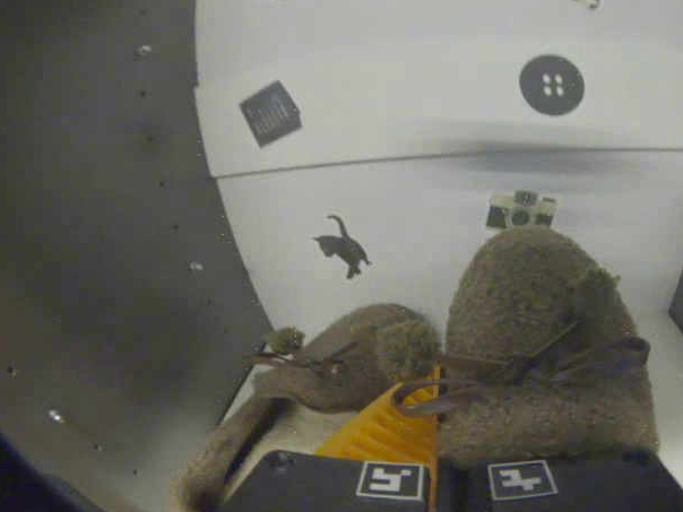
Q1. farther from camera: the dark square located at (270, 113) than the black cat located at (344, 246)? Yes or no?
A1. no

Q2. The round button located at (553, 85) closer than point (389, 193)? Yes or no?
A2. yes

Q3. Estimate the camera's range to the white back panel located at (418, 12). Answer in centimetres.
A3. It's 16.3 centimetres away.

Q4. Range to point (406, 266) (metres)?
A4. Estimated at 0.249 metres.

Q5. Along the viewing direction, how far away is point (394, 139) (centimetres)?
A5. Depth: 20.7 centimetres.

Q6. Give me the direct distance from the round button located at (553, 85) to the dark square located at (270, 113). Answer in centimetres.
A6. Around 17.9 centimetres, point to point.

